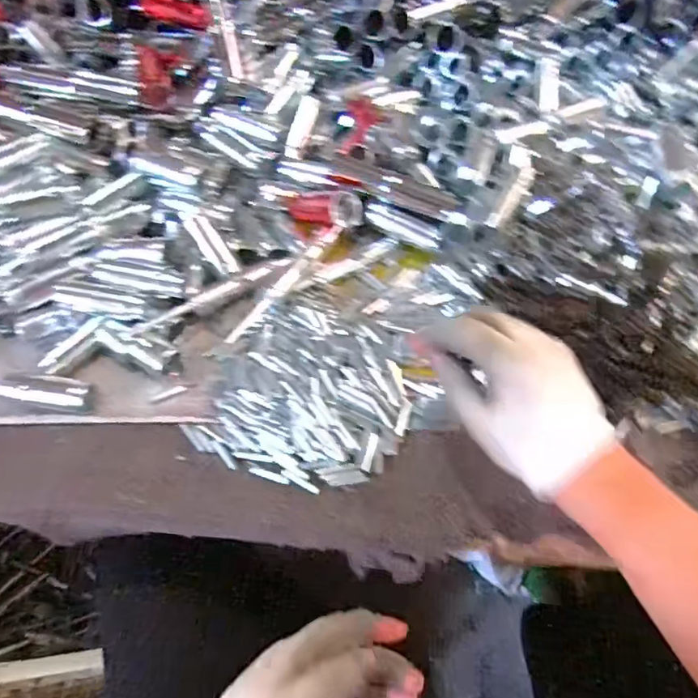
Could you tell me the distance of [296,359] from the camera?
0.44 metres

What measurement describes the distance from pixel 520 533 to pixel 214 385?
24.8 centimetres

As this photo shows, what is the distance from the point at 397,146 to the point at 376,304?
0.16 m

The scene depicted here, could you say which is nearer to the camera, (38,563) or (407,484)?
(407,484)

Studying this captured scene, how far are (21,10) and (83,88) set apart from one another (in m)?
0.11

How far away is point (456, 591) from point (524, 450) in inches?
27.18

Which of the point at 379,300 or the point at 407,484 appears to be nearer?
the point at 407,484

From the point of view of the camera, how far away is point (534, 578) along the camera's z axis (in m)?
0.85

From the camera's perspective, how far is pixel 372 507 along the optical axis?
395 mm

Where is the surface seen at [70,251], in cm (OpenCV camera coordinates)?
(-23.7, -8.3, 46.5)

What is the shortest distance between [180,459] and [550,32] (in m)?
0.56

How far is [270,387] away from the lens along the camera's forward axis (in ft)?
1.40

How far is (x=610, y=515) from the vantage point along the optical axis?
0.29m

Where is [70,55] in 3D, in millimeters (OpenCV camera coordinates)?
(-311, -328, 602)

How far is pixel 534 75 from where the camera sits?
57.9 cm

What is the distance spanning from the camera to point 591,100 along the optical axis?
560 millimetres

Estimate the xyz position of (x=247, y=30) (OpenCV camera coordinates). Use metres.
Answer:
(-0.109, -0.342, 0.578)

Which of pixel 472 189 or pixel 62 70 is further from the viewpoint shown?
pixel 62 70

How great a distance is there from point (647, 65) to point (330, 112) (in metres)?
0.33

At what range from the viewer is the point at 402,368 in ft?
1.44

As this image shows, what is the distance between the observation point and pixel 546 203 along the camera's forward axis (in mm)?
485

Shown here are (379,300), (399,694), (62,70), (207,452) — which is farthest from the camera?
(62,70)

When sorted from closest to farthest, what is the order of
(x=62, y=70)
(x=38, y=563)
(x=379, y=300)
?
(x=379, y=300) < (x=62, y=70) < (x=38, y=563)
